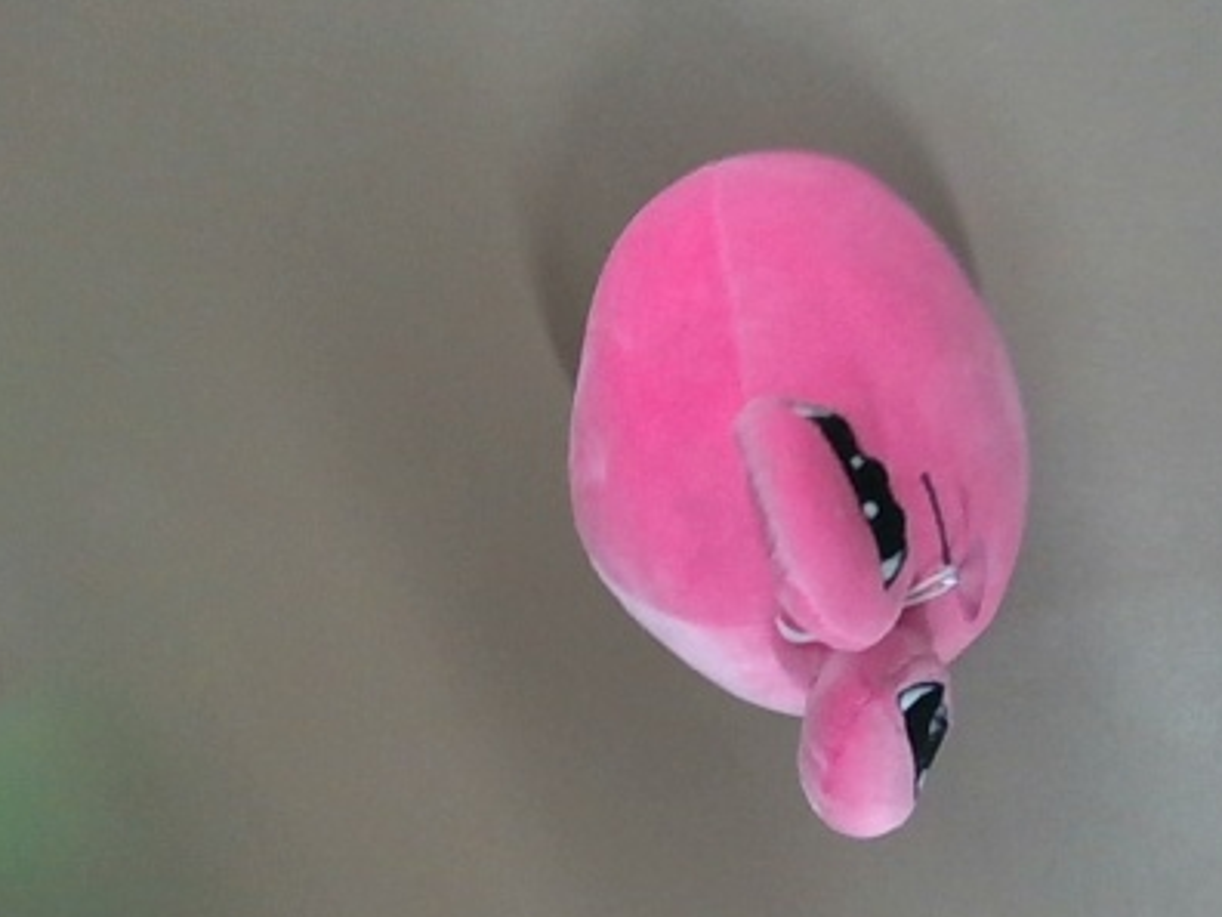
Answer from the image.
the pink toy width, estimated ... 16 cm.
